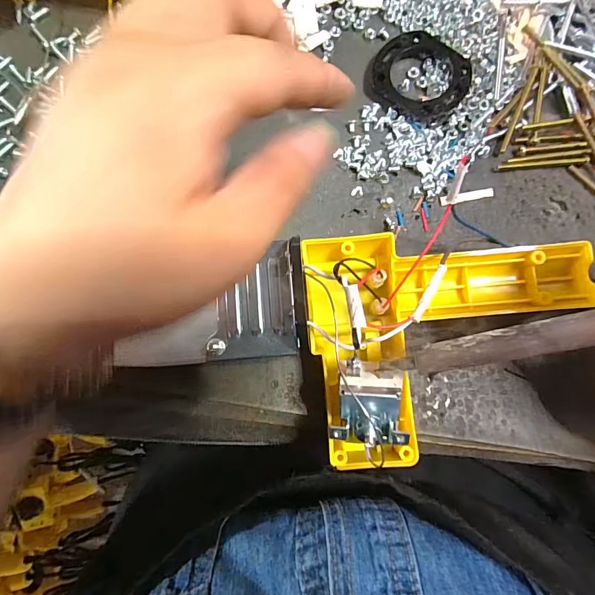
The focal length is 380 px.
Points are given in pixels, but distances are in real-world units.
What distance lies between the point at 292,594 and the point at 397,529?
5.0 cm

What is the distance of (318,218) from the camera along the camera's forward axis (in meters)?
0.226

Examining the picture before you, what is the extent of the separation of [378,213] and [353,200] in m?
0.017

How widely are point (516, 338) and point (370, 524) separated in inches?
3.91

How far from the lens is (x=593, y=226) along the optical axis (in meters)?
0.223

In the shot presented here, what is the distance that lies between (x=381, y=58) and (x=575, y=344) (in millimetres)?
196

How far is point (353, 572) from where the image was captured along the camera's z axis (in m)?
0.146

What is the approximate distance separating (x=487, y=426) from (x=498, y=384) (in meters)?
0.024

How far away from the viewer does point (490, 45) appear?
23.7cm

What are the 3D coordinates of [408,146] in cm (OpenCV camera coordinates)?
(6.7, -9.2, 23.0)

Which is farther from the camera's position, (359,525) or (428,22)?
(428,22)

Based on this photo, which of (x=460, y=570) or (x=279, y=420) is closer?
(x=460, y=570)

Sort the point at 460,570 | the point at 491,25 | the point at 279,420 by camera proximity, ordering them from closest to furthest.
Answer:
1. the point at 460,570
2. the point at 279,420
3. the point at 491,25

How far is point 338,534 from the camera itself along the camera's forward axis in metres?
0.157

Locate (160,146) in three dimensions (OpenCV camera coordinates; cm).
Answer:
(-3.2, -3.5, 8.9)

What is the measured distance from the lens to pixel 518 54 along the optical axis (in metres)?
0.234

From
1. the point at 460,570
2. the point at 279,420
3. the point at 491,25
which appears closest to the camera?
the point at 460,570

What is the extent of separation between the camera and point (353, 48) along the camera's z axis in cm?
24.3

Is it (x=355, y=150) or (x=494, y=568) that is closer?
(x=494, y=568)

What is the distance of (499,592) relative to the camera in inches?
5.40

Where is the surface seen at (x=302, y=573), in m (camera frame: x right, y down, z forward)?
(0.002, 0.110, 0.152)

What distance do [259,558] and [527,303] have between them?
0.568ft

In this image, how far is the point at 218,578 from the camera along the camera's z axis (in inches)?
6.11
